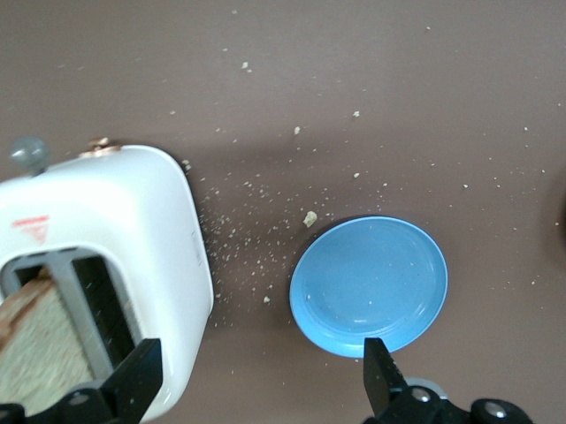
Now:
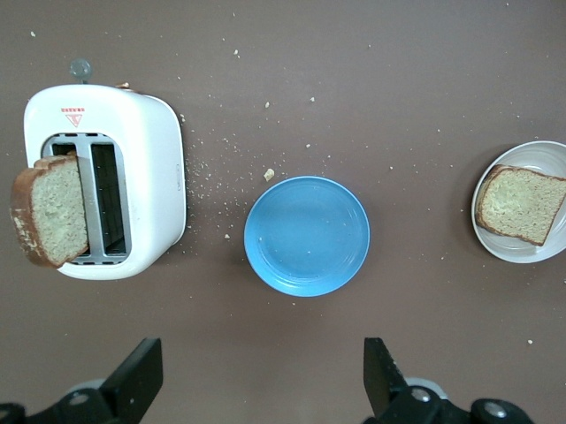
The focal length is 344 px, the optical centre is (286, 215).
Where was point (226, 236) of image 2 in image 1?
[266, 299]
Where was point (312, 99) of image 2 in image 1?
[356, 113]
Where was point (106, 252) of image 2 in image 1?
hidden
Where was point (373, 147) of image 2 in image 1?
[441, 164]
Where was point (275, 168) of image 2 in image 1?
[317, 209]
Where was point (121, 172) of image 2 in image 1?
[123, 292]
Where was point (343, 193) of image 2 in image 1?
[409, 230]
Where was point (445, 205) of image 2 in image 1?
[535, 220]
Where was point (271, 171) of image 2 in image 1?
[312, 215]
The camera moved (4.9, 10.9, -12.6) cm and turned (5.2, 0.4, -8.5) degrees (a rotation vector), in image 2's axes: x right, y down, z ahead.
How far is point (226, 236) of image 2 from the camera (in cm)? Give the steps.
Same point in image 1: (266, 299)
Lens distortion: small
Corrected for the turn = (266, 299) rotated by (-5.2, -0.4, 8.5) degrees = (248, 329)
Parallax in y = 329 - 236 = 93 px
Pixels from centre = 329 - 215 = 114 px
Depth = (focal length * move down - pixels from centre * move ahead) / parallax = (344 * 10.9 - 114 * (-12.6)) / 93 = (3749.6 - (-1436.4)) / 93 = 5186 / 93 = 55.8 cm
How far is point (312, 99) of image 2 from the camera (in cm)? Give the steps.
Same point in image 1: (356, 113)
Lens distortion: small
Corrected for the turn = (356, 113) rotated by (-5.2, -0.4, 8.5) degrees = (364, 157)
Parallax in y = 157 - 99 = 58 px
Pixels from centre = 157 - 215 = -58 px
Depth = (focal length * move down - pixels from centre * move ahead) / parallax = (344 * 10.9 - (-58) * (-12.6)) / 58 = (3749.6 - 730.8) / 58 = 3018.8 / 58 = 52.0 cm
